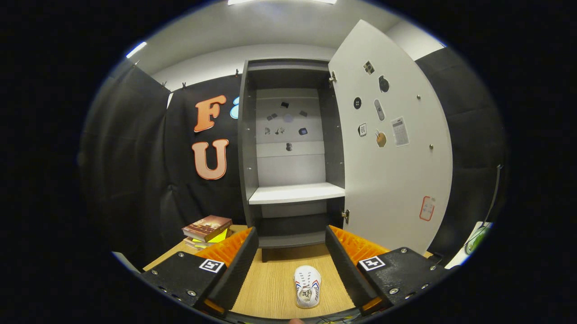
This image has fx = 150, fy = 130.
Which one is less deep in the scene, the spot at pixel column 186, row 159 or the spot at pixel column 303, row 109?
spot at pixel column 303, row 109
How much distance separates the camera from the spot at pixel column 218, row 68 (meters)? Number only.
0.899
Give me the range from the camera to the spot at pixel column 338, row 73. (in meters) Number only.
0.397
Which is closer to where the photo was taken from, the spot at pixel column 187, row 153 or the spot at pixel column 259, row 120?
spot at pixel column 259, row 120
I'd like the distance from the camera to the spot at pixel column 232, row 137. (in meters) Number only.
0.866
